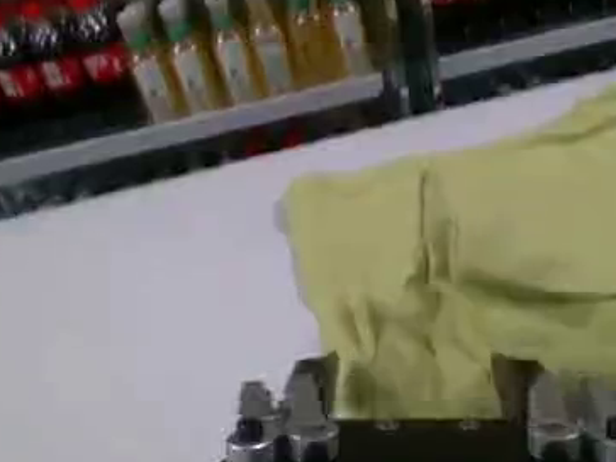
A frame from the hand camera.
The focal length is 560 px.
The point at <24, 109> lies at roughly 40.6 in from the camera.
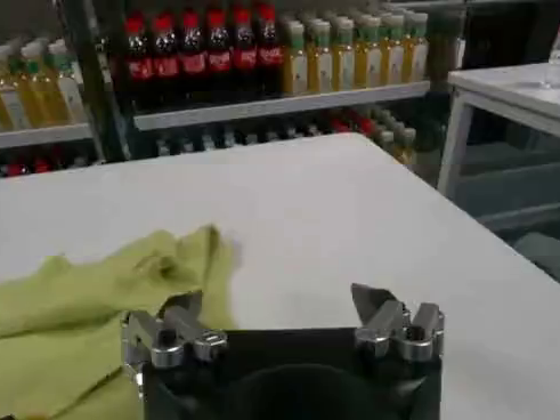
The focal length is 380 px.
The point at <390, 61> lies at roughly 44.0 in from the camera.
